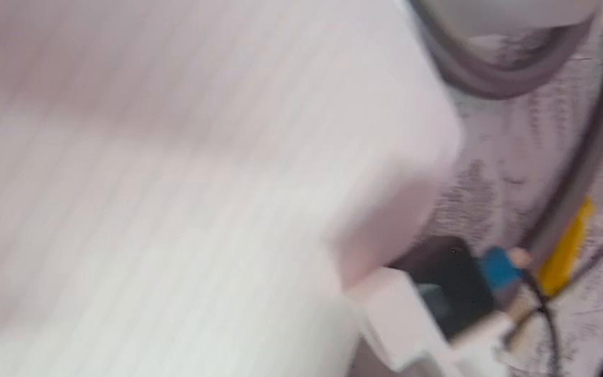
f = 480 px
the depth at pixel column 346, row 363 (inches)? ~7.7in.
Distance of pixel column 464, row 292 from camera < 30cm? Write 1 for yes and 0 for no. 1
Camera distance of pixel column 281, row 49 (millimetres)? ~160mm.
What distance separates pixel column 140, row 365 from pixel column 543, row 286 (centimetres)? ~26.2cm.
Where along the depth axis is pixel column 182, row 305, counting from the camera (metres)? ~0.144m.
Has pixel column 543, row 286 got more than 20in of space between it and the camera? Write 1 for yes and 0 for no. 0
